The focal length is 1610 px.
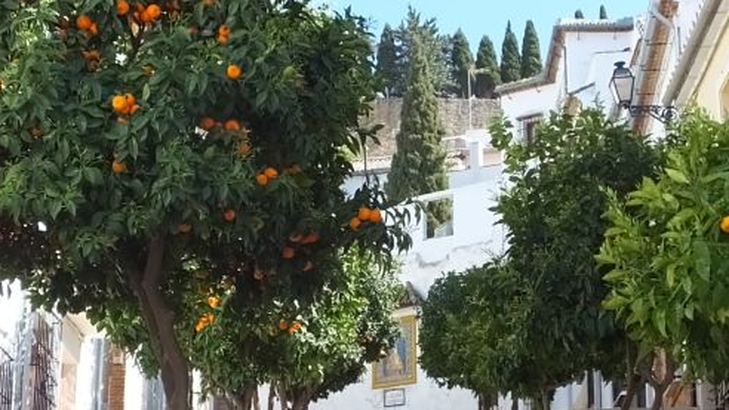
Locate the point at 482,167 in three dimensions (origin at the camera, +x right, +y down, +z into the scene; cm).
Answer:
(324, -101, 4413)

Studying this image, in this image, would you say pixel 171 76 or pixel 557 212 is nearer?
pixel 171 76

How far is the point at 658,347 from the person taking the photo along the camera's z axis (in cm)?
865

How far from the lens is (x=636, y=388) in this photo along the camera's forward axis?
38.3 ft

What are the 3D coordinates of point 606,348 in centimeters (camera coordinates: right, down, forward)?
(187, 111, 1238)

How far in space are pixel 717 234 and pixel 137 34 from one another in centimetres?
376

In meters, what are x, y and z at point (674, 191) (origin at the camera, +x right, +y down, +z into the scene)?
(1.42, -0.06, 7.36)

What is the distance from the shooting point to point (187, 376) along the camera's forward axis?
983 centimetres

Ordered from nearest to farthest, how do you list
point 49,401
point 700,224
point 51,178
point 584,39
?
point 700,224
point 51,178
point 49,401
point 584,39

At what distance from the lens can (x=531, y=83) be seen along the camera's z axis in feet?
148

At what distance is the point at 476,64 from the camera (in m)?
68.9

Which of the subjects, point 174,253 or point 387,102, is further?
point 387,102

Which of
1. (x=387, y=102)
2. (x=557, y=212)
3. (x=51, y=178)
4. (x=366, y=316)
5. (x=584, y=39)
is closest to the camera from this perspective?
(x=51, y=178)

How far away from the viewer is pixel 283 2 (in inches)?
372

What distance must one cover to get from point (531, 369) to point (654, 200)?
855 centimetres

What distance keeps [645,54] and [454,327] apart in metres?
4.90

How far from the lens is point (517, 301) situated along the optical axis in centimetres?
1265

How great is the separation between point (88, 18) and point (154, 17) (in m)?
0.37

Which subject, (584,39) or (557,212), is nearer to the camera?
(557,212)

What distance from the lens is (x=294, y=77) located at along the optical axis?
29.0ft

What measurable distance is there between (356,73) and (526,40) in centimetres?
5824

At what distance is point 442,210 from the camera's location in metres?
43.3

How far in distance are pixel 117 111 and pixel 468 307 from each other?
45.1ft
